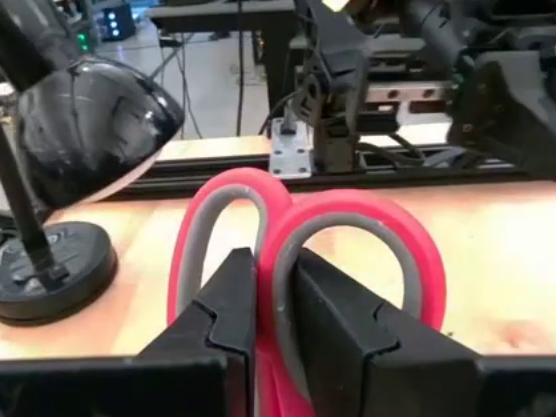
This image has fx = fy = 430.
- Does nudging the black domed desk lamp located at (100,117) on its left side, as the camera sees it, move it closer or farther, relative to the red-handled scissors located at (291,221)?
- Closer
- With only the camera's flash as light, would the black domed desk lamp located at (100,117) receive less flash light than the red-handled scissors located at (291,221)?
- Yes
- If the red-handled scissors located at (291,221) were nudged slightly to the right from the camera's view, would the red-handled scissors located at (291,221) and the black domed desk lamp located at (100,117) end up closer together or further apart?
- Further apart
